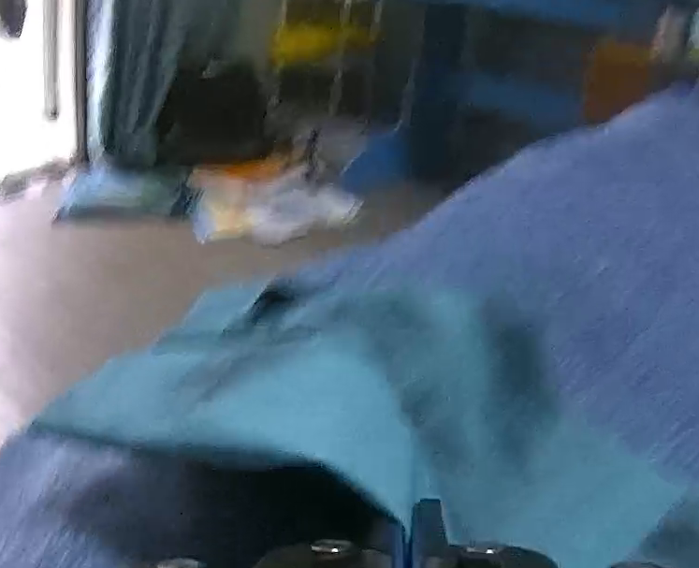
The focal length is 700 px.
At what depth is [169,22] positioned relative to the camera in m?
2.04

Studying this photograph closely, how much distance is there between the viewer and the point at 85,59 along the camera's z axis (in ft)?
6.95

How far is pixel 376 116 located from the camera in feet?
8.23

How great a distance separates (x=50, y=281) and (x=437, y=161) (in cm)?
123.9

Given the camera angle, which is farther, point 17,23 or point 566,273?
point 17,23

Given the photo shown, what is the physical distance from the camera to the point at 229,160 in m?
2.21

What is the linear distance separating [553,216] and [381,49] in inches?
77.29

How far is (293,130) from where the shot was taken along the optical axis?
2406 mm

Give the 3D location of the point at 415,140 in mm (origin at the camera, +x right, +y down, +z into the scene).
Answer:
(208, -461, 2220)

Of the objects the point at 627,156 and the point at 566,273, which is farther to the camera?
the point at 627,156

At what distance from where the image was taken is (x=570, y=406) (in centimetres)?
37.7

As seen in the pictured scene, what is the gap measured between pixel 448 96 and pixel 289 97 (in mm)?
707

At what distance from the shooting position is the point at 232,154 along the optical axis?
7.197ft

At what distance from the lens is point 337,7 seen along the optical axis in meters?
2.38

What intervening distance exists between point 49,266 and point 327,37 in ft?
4.22

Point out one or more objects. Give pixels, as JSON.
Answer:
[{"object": "teal garment", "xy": [348, 378]}]

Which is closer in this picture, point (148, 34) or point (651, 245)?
point (651, 245)

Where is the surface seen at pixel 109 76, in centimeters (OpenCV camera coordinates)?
(-74.0, -64.6, 201.5)
